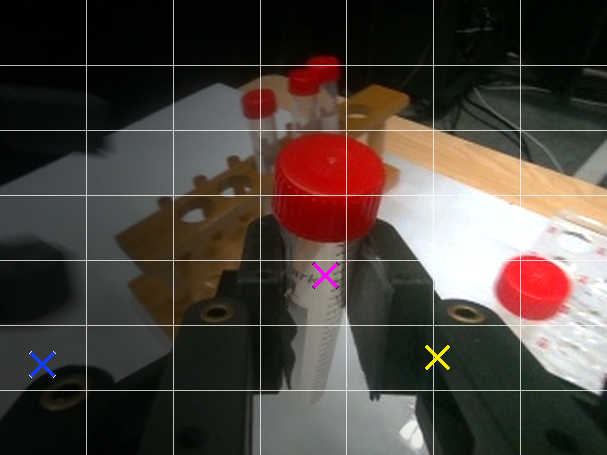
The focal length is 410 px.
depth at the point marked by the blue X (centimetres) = 26.4
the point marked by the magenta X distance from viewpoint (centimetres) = 8.0
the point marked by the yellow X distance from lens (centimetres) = 6.7
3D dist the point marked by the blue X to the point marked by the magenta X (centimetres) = 27.0
